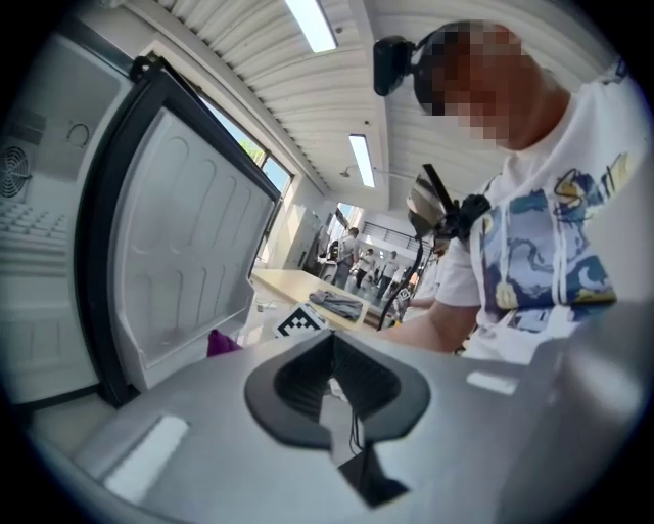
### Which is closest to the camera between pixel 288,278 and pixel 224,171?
From the camera's viewpoint, the closer of pixel 288,278 and pixel 224,171 is pixel 224,171.

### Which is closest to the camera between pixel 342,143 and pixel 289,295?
From the camera's viewpoint, the closer of pixel 342,143 and pixel 289,295 is pixel 289,295.

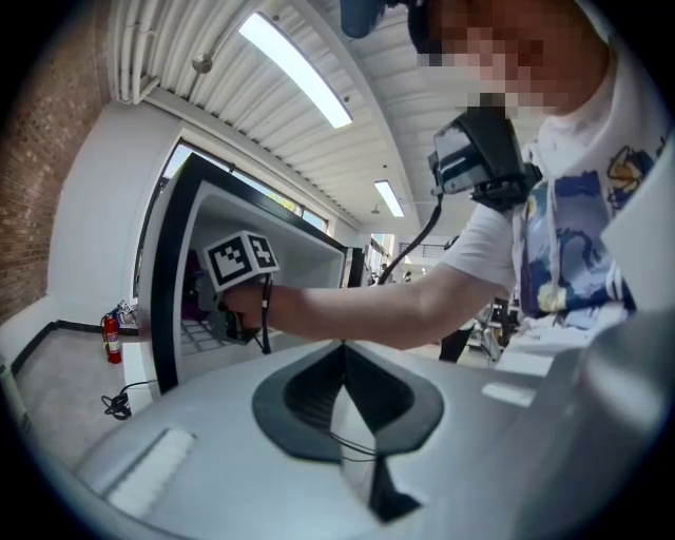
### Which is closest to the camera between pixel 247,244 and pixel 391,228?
From the camera's viewpoint, the closer of pixel 247,244 and pixel 391,228 is pixel 247,244.

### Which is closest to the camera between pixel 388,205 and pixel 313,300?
From the camera's viewpoint, the closer of pixel 388,205 and pixel 313,300 is pixel 313,300.

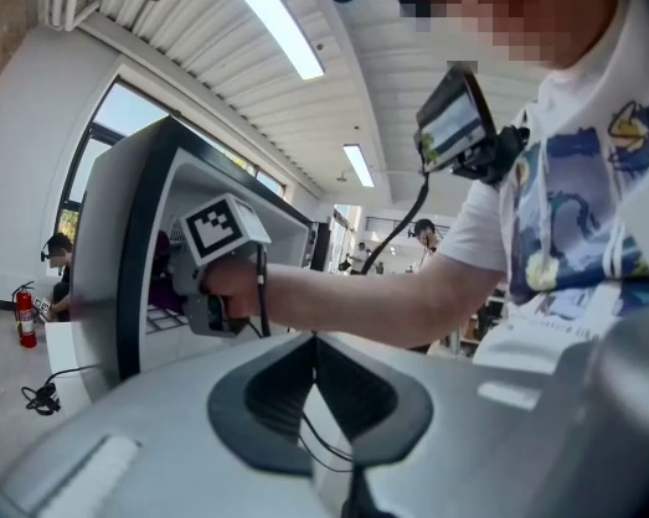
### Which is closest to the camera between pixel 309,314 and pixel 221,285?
From the camera's viewpoint, the closer of pixel 309,314 and pixel 221,285 is pixel 221,285.

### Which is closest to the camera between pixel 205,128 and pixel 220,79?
From the camera's viewpoint, the closer of pixel 205,128 and pixel 220,79 is pixel 220,79.

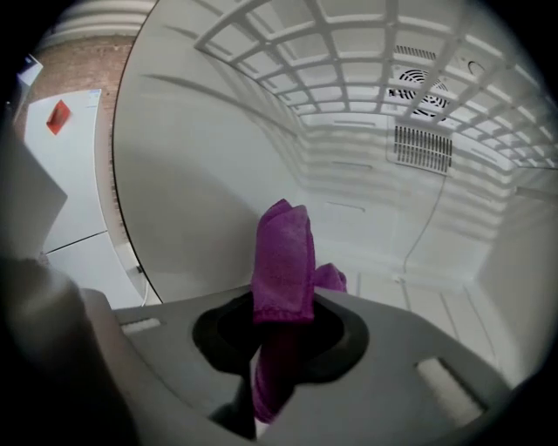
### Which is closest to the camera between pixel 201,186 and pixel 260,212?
From the camera's viewpoint, the closer of pixel 201,186 and pixel 260,212 is pixel 201,186.

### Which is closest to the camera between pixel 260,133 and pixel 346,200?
From the camera's viewpoint, the closer of pixel 260,133 and pixel 346,200 is pixel 260,133.

